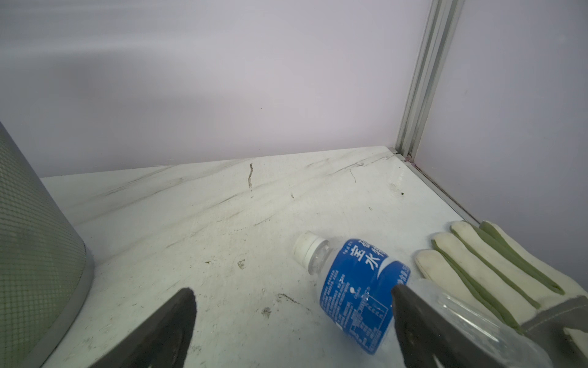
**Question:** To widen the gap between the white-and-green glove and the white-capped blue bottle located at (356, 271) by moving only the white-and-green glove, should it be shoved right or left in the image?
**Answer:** Right.

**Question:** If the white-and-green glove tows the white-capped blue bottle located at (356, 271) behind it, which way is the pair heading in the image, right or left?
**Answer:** Right.

